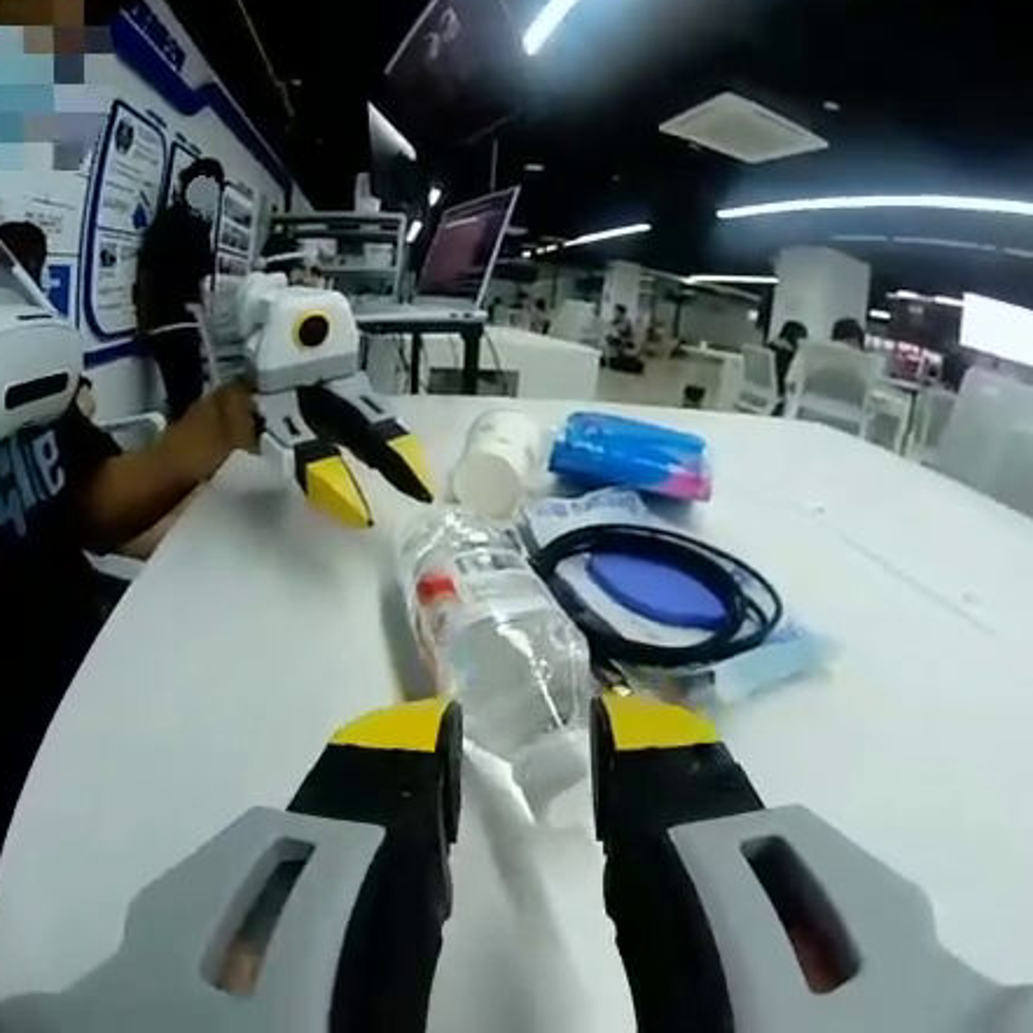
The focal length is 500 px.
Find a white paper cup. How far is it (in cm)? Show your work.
Pixel: (505, 442)
Opposite edges: (465, 446), (528, 478)
Span in pixels = sqrt((528 - 465)^2 + (478 - 446)^2) = 71 px
Actual span: about 5.1 cm
Distance from the camera = focal length * actual span / span in pixels = 500 * 5.1 / 71 = 35.9 cm
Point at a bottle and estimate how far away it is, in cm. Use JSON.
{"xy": [505, 648], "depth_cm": 16.5}
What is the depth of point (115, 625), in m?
0.194
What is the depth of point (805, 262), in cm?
424.0
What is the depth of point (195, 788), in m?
0.126
